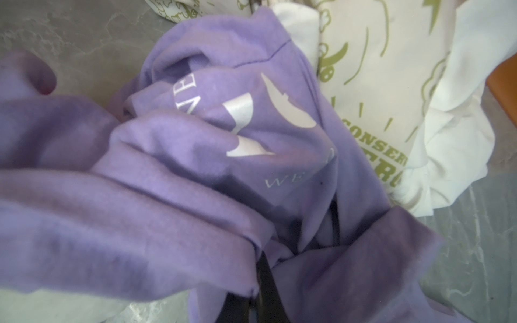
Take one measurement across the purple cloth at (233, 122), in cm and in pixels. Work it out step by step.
True size: about 12.0 cm
Endpoints: (233, 17), (233, 292)
Size in pixels = 292 - 17 = 275 px
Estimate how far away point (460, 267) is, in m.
0.201
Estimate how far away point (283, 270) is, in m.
0.133
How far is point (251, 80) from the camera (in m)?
0.083
